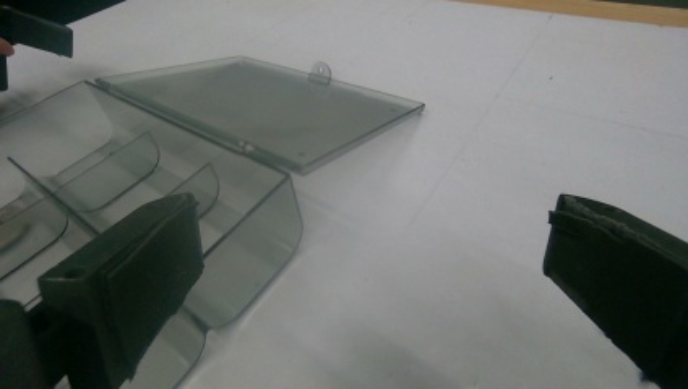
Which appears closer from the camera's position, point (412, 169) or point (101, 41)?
point (412, 169)

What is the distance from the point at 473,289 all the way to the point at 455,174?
0.230ft

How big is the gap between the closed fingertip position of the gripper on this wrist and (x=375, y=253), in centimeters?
5.7

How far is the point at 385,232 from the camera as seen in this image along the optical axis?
17.3cm

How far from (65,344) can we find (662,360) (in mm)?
100

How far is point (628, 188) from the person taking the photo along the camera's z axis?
0.178 meters

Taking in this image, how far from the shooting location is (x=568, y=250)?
0.256ft

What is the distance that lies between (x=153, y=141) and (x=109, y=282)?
0.182 meters

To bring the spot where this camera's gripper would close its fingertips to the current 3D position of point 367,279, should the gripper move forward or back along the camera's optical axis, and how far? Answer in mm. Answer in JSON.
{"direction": "forward", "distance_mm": 44}

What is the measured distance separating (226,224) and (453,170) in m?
0.127

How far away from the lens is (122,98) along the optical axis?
0.203m

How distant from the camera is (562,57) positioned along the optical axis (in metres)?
0.270

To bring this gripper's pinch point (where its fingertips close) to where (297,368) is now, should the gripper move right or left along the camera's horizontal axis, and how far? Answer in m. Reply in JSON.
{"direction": "left", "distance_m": 0.026}

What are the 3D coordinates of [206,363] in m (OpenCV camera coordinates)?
(-0.054, 0.067, 0.138)

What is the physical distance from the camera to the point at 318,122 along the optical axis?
0.793 ft

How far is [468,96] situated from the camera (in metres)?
0.246

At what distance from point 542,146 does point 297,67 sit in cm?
19.9

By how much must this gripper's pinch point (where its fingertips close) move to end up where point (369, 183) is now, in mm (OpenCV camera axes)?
(5, -12, 84)

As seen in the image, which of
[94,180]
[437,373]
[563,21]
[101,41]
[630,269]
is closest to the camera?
[630,269]

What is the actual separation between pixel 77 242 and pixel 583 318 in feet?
0.794

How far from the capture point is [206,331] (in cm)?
14.3

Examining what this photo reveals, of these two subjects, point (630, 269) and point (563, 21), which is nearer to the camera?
point (630, 269)

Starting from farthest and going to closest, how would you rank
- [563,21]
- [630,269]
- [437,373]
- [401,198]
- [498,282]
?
[563,21] > [401,198] > [498,282] > [437,373] > [630,269]

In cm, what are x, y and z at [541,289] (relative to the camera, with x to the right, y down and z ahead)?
(8.3, 4.0, 14.6)

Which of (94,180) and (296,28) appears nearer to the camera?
(94,180)

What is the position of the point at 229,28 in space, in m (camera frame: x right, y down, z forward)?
(-0.121, -0.176, 0.372)

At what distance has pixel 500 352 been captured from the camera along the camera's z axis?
0.430 ft
